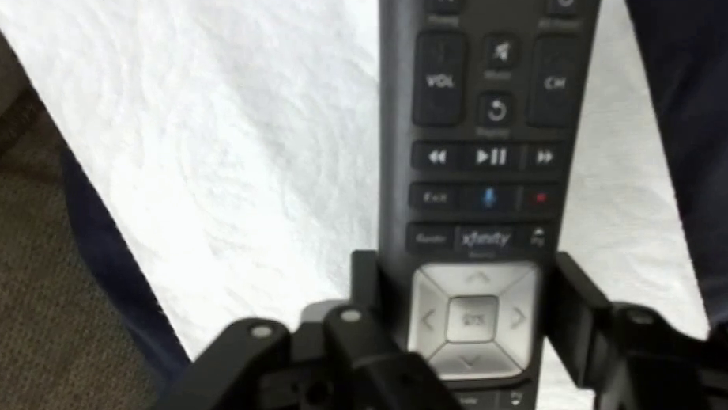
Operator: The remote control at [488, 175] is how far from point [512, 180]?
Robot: 6 mm.
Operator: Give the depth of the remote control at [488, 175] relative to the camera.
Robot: 147 mm.
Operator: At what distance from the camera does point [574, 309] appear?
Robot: 141 mm.
